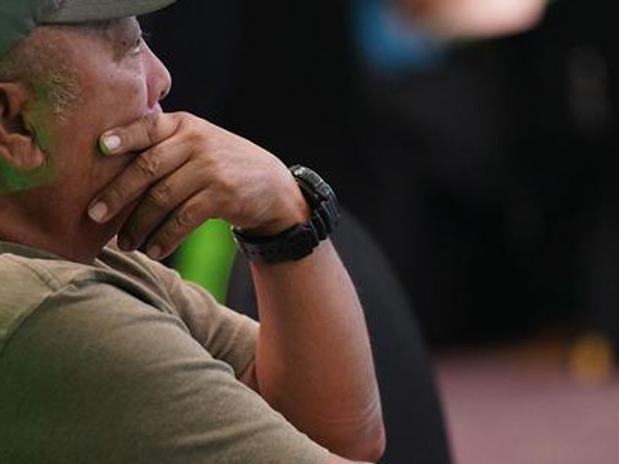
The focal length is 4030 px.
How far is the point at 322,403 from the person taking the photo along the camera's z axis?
11.7 feet

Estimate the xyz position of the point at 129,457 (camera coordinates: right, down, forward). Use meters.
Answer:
(-0.13, 0.17, 2.97)

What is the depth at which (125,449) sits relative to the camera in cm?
297

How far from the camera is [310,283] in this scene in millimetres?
3509

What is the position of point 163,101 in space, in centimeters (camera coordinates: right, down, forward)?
(-13, -12, 359)

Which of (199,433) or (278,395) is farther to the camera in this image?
(278,395)

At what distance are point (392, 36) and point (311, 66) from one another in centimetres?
138

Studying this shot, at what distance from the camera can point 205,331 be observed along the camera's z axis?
3711mm

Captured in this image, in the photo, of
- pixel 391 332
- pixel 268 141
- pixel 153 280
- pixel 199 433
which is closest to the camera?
pixel 199 433

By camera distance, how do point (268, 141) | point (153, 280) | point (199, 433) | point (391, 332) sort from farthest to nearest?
1. point (268, 141)
2. point (391, 332)
3. point (153, 280)
4. point (199, 433)

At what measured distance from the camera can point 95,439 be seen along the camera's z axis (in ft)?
9.77

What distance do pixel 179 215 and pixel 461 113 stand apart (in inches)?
296

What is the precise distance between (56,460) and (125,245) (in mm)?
336

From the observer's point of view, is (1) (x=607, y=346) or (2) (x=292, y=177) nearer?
(2) (x=292, y=177)

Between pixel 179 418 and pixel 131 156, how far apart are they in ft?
1.10

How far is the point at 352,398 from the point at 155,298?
0.30 m

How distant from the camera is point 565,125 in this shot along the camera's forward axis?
1068 cm

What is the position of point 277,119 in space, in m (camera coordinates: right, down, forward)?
(-0.08, -0.26, 9.49)

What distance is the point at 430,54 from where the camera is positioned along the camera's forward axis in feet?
35.8

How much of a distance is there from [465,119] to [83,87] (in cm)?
758

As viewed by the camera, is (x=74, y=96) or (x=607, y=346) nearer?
(x=74, y=96)

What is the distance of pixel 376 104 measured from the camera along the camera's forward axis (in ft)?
33.8

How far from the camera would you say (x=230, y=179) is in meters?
3.31
